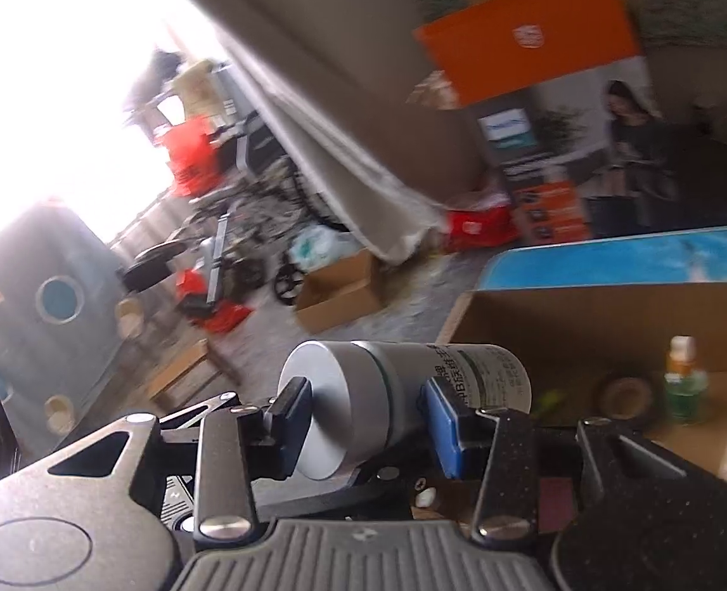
Input: camera to the surface at (591, 301) distance pls
Tell me briefly.
Output: The z-distance from the camera to the surface at (591, 301) is 367 millimetres.
Input: Relative to the camera, is the cardboard box at (638, 309) nearer than the surface at (173, 264)? (yes/no)
Output: yes
Input: From this vantage point, how far off is the surface at (426, 278)? Tell me briefly.
Output: The depth of the surface at (426, 278) is 1537 millimetres.
